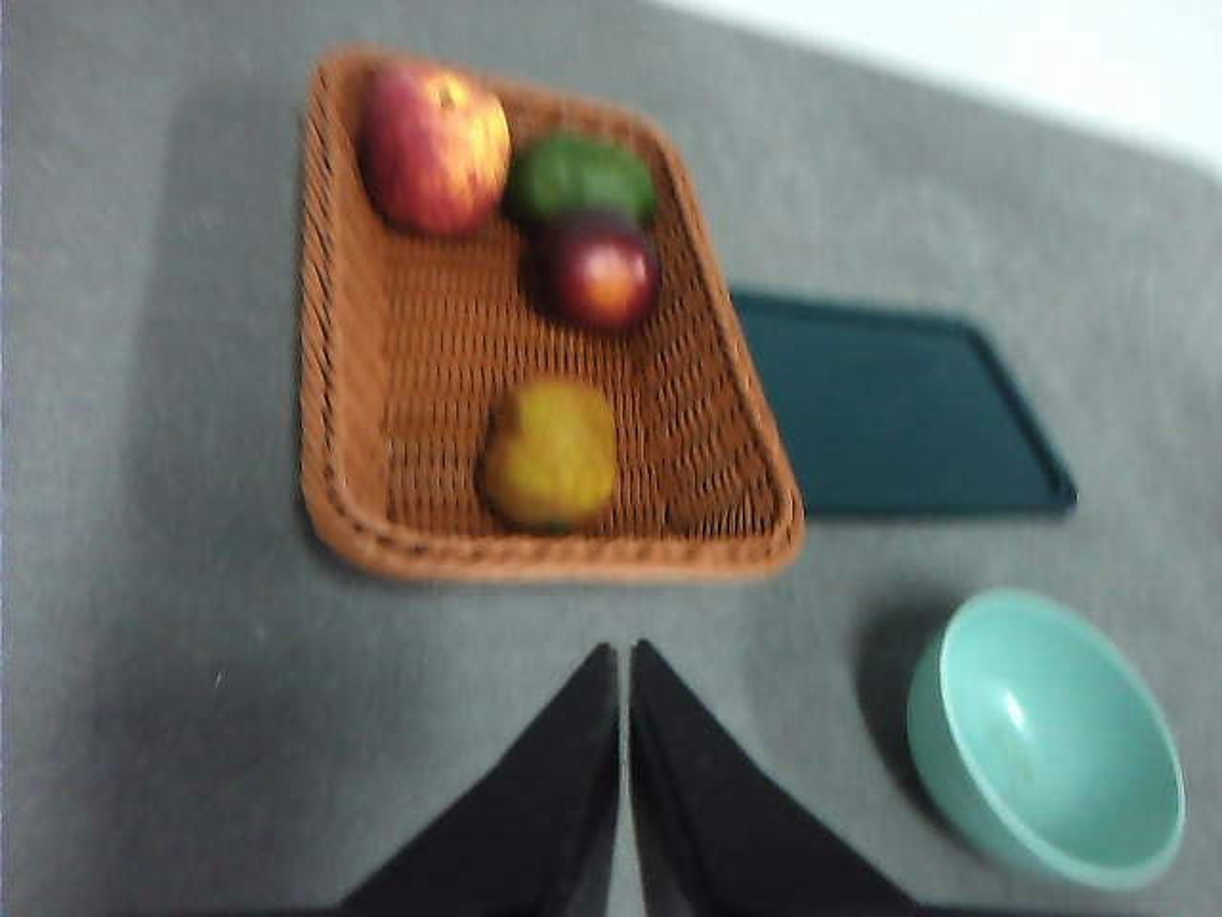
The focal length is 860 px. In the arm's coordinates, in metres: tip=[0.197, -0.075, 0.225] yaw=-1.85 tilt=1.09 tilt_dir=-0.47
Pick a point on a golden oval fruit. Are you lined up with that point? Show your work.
Golden oval fruit: pixel (548, 453)
Going straight down, the gripper lands: below the image
Error right in the image ~ 0.020 m
Error up in the image ~ 0.163 m
Image right, in the arm's axes = (cos(yaw), sin(yaw)) = (cos(-1.85), sin(-1.85)) = (-0.276, -0.961)
Image up, in the arm's axes = (-sin(yaw), cos(yaw)) = (0.961, -0.276)
Move = error right * image right + error up * image up = 0.020 * (-0.276, -0.961) + 0.163 * (0.961, -0.276) = (0.151, -0.064) m
Goal = tip + move = (0.197, -0.075) + (0.151, -0.064) = (0.348, -0.139) m
Distance to move = sqrt(0.151**2 + (-0.064)**2) = 0.164 m
Lined up (within 0.02 m)? 0.164 >= 0.02, so no
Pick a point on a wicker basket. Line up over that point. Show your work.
Wicker basket: pixel (363, 383)
Going straight down, the gripper lands: below the image
Error right in the image ~ -0.054 m
Error up in the image ~ 0.193 m
Image right, in the arm's axes = (cos(yaw), sin(yaw)) = (cos(-1.85), sin(-1.85)) = (-0.276, -0.961)
Image up, in the arm's axes = (-sin(yaw), cos(yaw)) = (0.961, -0.276)
Move = error right * image right + error up * image up = -0.054 * (-0.276, -0.961) + 0.193 * (0.961, -0.276) = (0.200, -0.001) m
Goal = tip + move = (0.197, -0.075) + (0.200, -0.001) = (0.397, -0.076) m
Distance to move = sqrt(0.200**2 + (-0.001)**2) = 0.200 m
Lined up already (within 0.02 m)? 0.200 >= 0.02, so no
